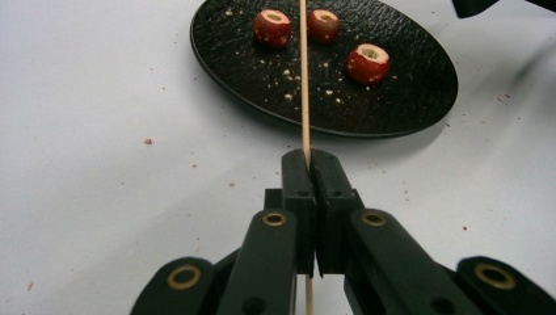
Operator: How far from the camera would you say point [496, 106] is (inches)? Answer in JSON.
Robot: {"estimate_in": 9.5}
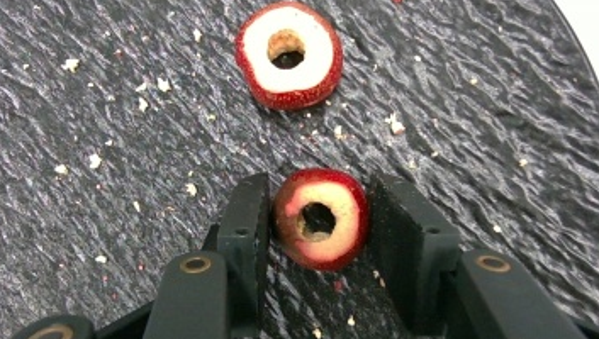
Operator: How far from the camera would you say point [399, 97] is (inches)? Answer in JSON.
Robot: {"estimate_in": 4.5}
